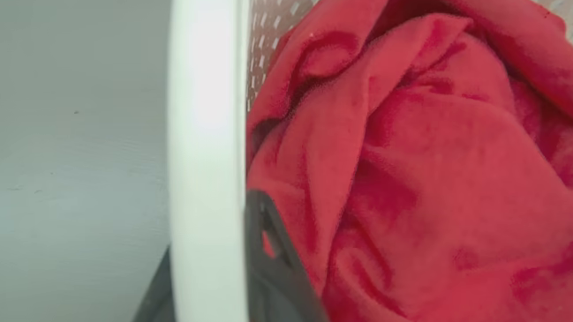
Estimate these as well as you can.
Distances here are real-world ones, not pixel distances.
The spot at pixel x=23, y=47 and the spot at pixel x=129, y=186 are 159 millimeters apart.
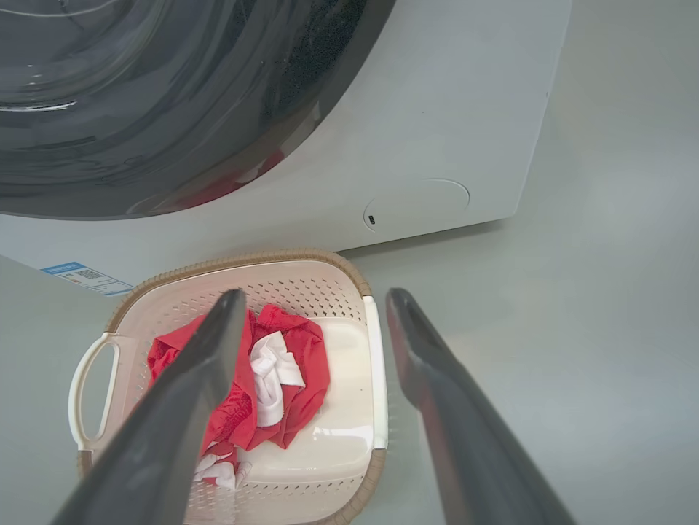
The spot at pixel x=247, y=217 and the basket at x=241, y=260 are 54 millimeters apart.
